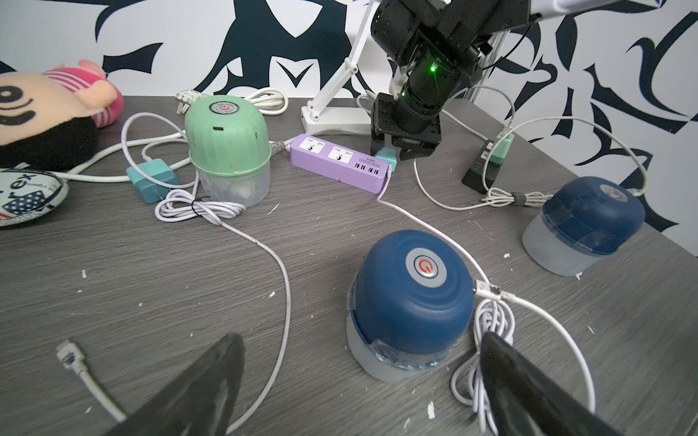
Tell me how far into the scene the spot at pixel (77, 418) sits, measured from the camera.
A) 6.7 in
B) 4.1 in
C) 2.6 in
A)
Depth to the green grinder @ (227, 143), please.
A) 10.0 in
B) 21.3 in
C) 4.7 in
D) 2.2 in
A)
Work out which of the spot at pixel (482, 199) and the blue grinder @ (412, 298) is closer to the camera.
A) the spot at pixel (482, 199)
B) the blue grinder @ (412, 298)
B)
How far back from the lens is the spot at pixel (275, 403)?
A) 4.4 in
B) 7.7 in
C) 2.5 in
B)
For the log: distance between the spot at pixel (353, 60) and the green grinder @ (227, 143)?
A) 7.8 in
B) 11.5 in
B)
